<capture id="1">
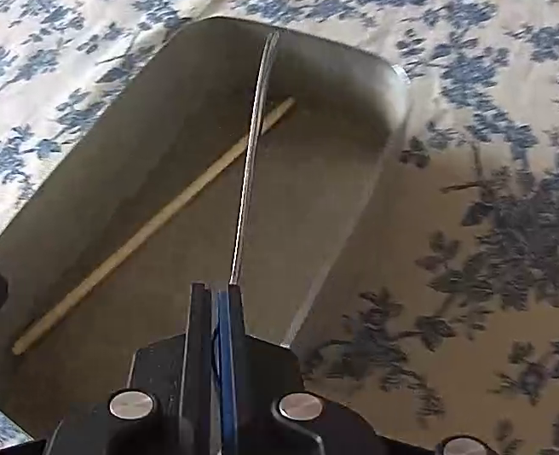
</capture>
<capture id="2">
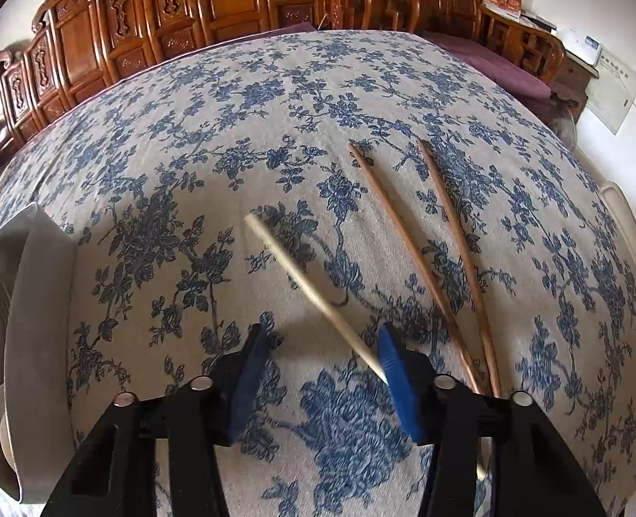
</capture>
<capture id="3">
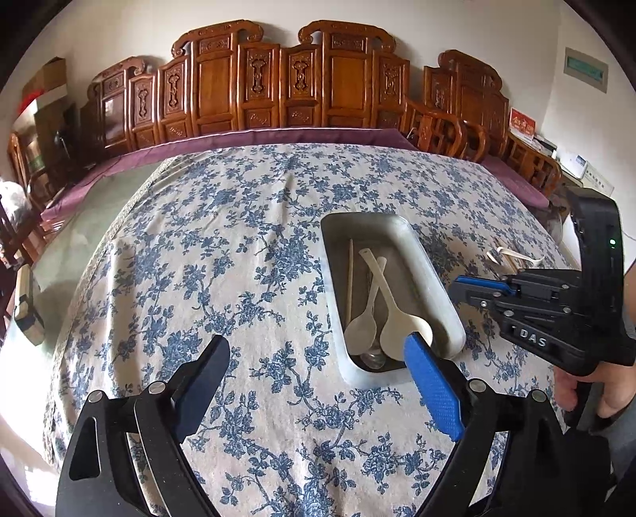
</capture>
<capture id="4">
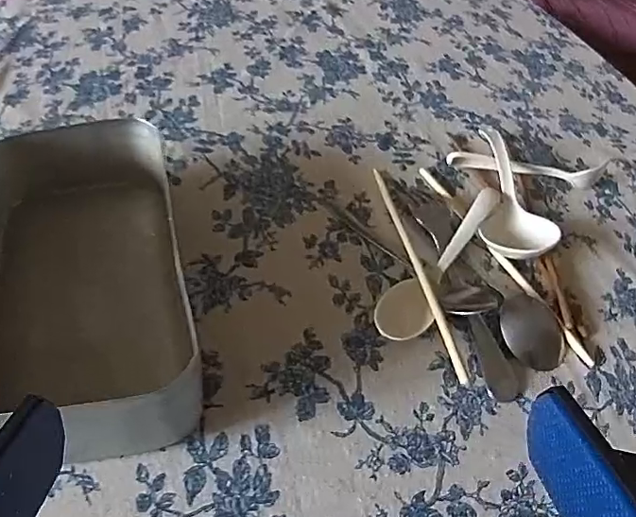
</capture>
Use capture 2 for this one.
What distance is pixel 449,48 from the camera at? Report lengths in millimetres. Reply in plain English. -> 625 millimetres from the camera.
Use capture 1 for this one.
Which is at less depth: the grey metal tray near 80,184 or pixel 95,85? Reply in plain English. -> I'd say the grey metal tray near 80,184.
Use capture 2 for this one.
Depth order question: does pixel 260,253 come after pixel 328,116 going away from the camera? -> No
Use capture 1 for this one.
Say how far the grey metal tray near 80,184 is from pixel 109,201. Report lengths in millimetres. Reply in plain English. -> Roughly 26 millimetres.
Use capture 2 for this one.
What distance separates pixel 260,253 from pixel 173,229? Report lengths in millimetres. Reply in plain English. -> Approximately 68 millimetres.
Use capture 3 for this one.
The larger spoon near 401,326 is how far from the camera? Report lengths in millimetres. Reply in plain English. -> Roughly 241 millimetres from the viewpoint.
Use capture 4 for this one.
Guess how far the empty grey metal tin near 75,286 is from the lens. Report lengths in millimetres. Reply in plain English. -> Close to 332 millimetres.
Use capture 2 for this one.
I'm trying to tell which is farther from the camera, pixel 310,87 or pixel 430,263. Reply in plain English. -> Pixel 310,87, by depth.
